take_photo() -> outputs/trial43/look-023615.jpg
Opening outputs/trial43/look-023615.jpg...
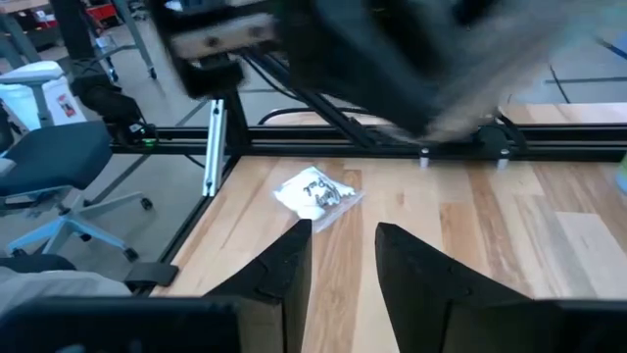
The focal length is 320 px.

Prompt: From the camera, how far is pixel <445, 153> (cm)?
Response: 47

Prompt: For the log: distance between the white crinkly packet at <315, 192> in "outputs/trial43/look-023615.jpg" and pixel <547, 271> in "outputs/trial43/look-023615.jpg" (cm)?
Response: 27

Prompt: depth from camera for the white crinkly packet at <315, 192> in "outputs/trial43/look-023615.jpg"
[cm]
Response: 43

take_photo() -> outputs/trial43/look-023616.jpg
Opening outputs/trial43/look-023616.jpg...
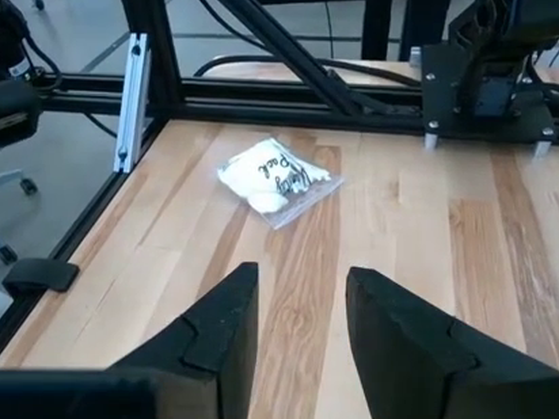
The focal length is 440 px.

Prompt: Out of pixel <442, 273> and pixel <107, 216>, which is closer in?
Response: pixel <442, 273>

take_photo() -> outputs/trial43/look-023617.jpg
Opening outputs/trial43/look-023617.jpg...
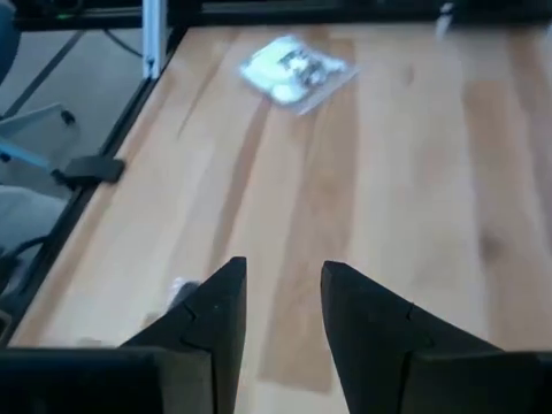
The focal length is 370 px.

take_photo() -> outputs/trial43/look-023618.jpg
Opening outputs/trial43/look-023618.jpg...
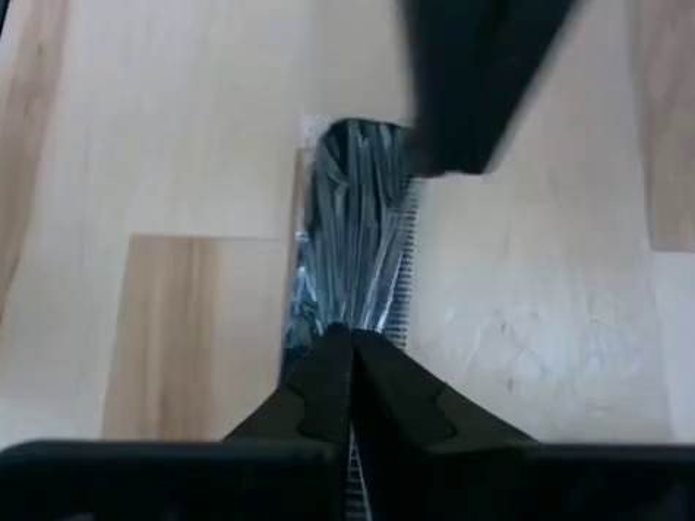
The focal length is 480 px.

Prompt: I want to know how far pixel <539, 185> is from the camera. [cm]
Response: 12

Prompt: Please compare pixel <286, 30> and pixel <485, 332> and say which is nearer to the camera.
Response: pixel <485, 332>

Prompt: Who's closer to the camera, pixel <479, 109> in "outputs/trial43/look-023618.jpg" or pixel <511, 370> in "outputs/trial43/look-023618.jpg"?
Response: pixel <479, 109> in "outputs/trial43/look-023618.jpg"

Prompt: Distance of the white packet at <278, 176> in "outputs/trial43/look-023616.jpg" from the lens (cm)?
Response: 41

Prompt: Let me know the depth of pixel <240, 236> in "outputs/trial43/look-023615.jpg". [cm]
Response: 41

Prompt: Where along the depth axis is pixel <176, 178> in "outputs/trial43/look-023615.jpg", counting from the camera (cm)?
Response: 210

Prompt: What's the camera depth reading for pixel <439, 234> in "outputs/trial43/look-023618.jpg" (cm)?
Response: 12

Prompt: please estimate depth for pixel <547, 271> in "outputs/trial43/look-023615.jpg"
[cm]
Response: 32

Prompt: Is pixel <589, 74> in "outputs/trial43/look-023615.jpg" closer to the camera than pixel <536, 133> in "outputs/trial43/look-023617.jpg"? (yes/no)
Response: No

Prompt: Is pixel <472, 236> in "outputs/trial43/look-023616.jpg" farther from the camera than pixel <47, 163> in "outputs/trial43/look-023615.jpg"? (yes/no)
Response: No

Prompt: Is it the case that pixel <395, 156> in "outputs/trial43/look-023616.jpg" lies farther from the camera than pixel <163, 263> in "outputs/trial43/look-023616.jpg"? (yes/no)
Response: Yes

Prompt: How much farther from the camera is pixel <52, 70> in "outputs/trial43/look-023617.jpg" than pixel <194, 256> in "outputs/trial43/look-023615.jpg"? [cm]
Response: 170

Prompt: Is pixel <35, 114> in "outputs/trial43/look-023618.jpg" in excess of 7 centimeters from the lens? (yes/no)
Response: Yes

